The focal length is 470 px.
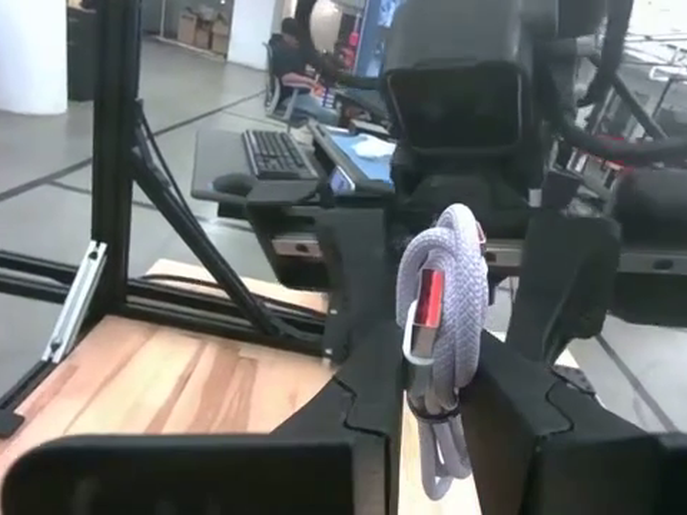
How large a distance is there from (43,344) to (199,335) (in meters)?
0.19

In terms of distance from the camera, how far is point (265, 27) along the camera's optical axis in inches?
233.41

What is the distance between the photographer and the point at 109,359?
1.945ft

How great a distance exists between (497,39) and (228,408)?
51.8cm

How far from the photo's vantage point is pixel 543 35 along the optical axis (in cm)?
15.1

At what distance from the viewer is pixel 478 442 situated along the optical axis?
8.1 cm

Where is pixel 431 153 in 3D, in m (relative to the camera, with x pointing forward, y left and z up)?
(0.186, -0.036, 0.042)

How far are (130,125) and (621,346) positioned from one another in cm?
318.9

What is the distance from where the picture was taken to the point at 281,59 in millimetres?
5399

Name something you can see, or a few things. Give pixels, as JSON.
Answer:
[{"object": "bundled grey cable", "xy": [441, 346]}]

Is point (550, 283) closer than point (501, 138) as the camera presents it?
Yes

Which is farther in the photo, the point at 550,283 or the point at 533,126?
the point at 533,126

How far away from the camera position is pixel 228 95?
5.50 m

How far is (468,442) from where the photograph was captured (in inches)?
3.45

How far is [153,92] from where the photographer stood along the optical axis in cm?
517.7

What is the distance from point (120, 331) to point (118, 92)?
30.6 cm

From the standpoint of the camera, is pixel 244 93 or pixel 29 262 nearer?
pixel 29 262

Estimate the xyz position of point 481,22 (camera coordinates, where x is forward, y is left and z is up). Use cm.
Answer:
(15.0, -4.6, 7.8)
